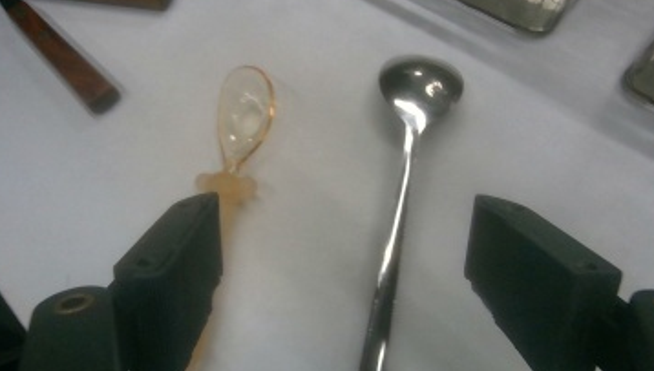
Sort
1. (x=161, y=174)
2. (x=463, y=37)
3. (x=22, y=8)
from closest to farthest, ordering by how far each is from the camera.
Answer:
(x=161, y=174)
(x=463, y=37)
(x=22, y=8)

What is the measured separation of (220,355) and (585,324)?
12.0cm

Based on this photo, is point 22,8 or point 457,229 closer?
point 457,229

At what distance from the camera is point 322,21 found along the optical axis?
0.686ft

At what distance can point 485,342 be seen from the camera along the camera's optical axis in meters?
0.142

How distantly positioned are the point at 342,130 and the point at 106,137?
0.114 metres

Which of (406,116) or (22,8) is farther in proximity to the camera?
(22,8)

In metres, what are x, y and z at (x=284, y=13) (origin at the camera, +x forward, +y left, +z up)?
(0.213, 0.023, 0.092)

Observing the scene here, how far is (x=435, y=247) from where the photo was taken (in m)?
0.157

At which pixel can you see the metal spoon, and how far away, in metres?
(400, 200), 0.165 metres

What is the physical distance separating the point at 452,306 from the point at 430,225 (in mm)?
32

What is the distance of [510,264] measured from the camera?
8.4cm

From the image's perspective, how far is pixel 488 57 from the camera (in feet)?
0.631

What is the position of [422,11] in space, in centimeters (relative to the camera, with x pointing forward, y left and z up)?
(20.7, -4.9, 8.9)

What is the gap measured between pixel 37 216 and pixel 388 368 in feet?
0.540

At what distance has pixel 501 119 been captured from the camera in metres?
0.178

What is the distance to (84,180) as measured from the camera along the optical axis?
179 millimetres

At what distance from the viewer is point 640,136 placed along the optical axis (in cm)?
17.0
